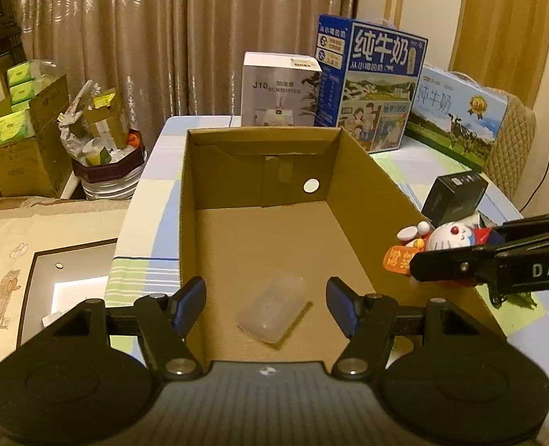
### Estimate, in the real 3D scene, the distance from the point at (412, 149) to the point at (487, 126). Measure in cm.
Straight-line distance, the point at (412, 149) to the point at (487, 126): 21.7 centimeters.

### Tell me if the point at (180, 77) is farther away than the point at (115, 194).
Yes.

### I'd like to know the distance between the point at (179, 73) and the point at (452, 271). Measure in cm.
In the real scene, the point at (179, 73) and the point at (452, 271) are separated by 151.0 centimeters, point to point.

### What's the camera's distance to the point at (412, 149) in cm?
The z-distance from the camera to the point at (412, 149) is 66.1 centimeters.

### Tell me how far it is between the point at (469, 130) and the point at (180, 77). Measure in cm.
The direct distance between the point at (469, 130) and the point at (180, 77) works out to 132.1 centimeters.

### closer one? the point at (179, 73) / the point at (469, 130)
Between the point at (179, 73) and the point at (469, 130), the lens is nearest to the point at (469, 130).

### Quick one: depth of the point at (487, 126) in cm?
Relative to the camera, the point at (487, 126) sits at a depth of 54.5 centimeters.

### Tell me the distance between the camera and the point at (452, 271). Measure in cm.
The point at (452, 271) is at a depth of 14.4 centimeters.

